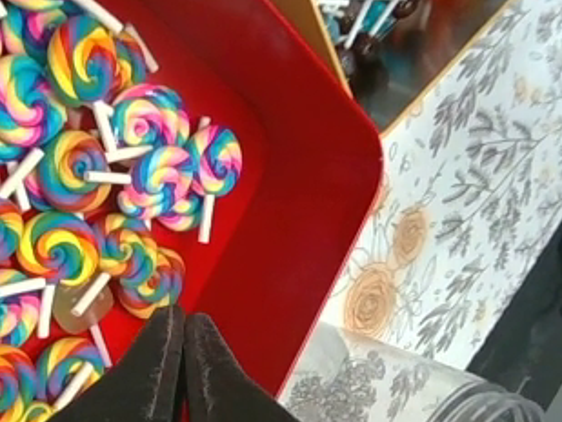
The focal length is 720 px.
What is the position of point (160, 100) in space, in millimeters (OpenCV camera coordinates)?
(-38, -35, 226)

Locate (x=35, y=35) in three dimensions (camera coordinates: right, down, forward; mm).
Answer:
(-70, -50, 198)

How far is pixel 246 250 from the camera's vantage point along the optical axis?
0.265 m

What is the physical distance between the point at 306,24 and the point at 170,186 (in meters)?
0.067

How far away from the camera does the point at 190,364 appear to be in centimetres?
11.3

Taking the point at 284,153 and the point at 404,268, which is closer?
the point at 284,153

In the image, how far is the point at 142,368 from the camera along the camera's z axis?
0.348 ft

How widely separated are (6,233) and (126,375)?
116mm

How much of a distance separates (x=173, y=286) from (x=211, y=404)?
0.535 feet

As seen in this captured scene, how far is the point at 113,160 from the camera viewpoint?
0.718 ft

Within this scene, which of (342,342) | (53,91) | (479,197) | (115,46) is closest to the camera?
(53,91)

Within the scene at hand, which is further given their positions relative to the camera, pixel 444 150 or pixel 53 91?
pixel 444 150

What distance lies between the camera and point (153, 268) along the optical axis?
0.238 m

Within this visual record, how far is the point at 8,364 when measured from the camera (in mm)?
204

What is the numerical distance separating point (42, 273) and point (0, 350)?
0.086 feet

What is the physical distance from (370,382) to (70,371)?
0.395 ft

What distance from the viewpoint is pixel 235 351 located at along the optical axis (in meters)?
0.116

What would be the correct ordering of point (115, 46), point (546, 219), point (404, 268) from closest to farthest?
point (115, 46), point (404, 268), point (546, 219)

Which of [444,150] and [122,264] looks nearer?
[122,264]

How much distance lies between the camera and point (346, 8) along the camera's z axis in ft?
0.931

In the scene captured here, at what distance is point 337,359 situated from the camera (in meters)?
0.335

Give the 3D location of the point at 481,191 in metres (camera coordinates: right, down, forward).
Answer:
(0.110, -0.010, 0.413)
